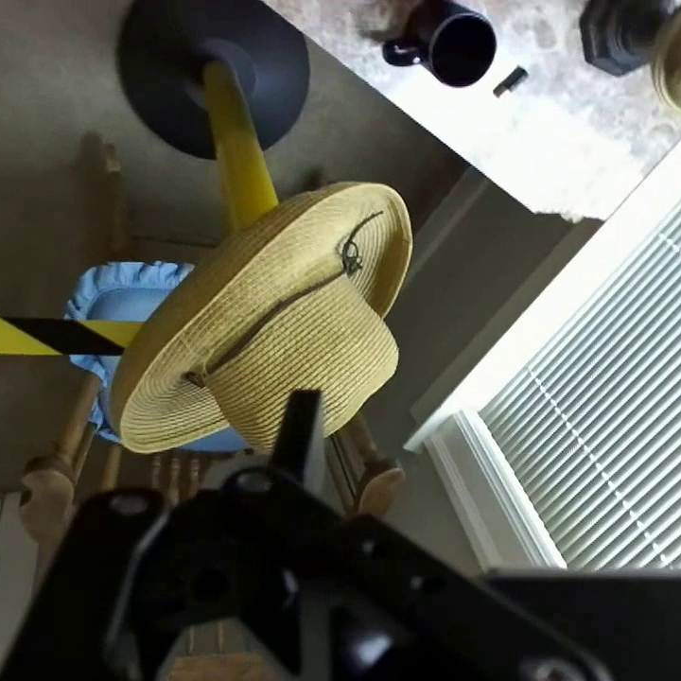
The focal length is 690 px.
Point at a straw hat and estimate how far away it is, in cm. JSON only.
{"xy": [264, 329], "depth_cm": 51.0}
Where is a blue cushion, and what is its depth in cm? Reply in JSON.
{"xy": [121, 291], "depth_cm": 104.8}
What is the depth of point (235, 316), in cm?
49.6
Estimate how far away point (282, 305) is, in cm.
51.4
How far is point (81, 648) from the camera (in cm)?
8.0
